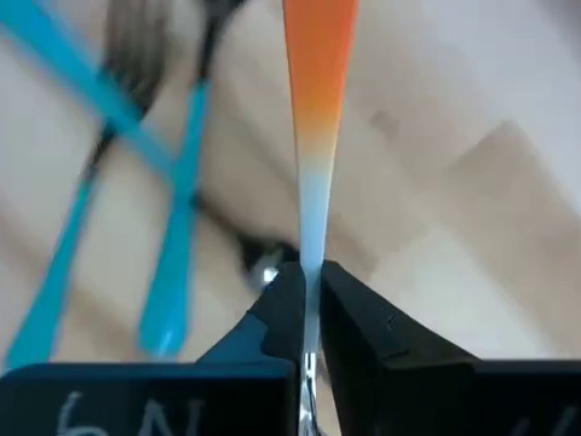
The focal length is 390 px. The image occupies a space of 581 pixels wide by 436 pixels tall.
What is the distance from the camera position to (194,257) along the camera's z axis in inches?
6.50

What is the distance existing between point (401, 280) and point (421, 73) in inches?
3.25

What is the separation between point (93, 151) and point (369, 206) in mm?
115

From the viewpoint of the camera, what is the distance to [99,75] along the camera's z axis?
0.15 meters

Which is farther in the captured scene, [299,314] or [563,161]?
[563,161]

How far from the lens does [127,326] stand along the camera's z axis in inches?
6.75

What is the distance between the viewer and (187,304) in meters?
0.17

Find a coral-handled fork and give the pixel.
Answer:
[318,97]

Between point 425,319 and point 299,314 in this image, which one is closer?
point 299,314

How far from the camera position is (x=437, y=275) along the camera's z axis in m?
0.16

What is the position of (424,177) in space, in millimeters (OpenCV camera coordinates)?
(53, -16, 157)

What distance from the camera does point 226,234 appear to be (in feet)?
0.54

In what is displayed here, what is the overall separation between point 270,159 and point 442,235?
0.08 metres

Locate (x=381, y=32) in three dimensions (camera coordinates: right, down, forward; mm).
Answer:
(35, -70, 149)

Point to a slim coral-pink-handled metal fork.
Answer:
(318, 73)

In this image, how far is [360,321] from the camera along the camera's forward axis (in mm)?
72

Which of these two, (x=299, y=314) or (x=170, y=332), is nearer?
(x=299, y=314)

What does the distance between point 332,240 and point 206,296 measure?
0.06 meters

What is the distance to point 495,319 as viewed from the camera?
0.544 feet
